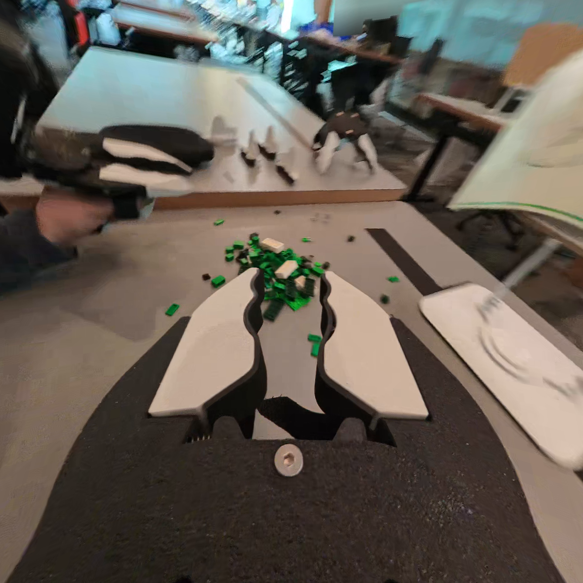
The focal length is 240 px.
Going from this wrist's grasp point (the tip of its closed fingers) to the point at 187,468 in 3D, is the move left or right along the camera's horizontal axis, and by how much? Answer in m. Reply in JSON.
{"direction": "left", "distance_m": 0.021}

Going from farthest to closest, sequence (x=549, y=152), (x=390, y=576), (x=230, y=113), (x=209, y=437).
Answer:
(x=230, y=113) > (x=549, y=152) > (x=209, y=437) > (x=390, y=576)

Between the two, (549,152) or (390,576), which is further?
(549,152)

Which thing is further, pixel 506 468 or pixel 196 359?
pixel 196 359

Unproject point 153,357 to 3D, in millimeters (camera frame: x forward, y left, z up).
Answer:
(76, 43, -21)

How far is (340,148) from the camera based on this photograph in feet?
2.333

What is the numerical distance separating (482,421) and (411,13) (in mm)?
6199

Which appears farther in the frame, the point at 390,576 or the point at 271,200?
the point at 271,200

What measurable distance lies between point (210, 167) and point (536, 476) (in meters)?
0.645

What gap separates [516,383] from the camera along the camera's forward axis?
30.7cm

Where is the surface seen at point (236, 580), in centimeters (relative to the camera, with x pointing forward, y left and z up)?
(3.6, 0.8, -4.3)

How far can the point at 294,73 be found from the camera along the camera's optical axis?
3.872 meters

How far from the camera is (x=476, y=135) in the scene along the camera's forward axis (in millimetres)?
1455

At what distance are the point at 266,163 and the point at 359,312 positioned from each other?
1.801 ft

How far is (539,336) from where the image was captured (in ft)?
1.208

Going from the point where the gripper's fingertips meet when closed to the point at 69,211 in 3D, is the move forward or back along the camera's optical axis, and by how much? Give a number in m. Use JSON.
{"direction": "forward", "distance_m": 0.111}

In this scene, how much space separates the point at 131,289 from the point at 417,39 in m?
5.904

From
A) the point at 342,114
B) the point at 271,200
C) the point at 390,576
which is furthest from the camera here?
the point at 342,114

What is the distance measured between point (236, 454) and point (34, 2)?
6.726m

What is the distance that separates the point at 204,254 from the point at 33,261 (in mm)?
181

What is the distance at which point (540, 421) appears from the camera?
0.279 meters

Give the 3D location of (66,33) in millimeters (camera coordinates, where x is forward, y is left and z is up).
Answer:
(1867, 1721, 1971)

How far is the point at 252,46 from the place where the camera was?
463.3cm

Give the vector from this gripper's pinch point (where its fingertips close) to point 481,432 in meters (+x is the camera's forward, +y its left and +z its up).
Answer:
(-0.085, -0.045, -0.043)

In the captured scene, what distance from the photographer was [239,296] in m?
0.104

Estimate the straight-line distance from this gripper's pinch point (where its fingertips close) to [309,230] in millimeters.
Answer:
333

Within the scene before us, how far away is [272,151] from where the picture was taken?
1.844 ft
